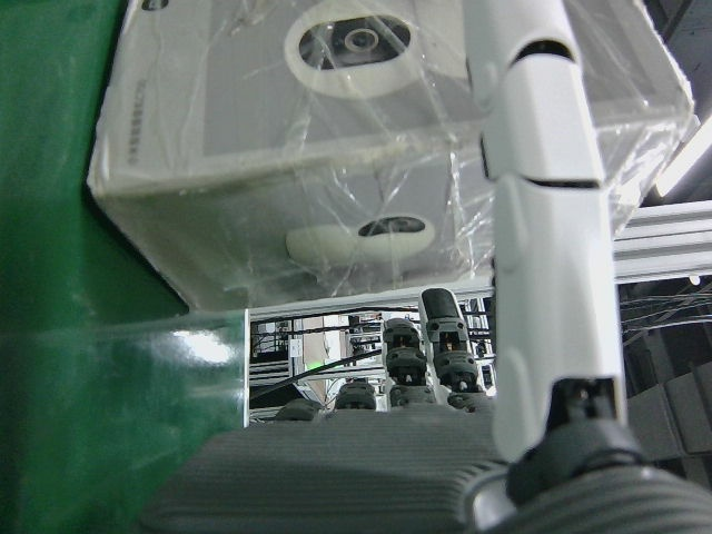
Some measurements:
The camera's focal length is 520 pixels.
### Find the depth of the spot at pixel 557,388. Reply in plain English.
110 mm.

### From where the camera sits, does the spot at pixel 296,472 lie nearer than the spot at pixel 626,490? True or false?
false

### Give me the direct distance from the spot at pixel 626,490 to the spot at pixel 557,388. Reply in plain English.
Best guess: 22 mm.

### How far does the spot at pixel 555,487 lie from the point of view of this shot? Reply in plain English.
The camera is 104 mm from the spot at pixel 555,487.

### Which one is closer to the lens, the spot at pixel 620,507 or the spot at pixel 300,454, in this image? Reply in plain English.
Going with the spot at pixel 620,507.

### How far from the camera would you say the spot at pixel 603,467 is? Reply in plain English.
The depth is 103 mm.

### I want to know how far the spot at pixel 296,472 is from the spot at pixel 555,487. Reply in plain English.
Around 66 mm.

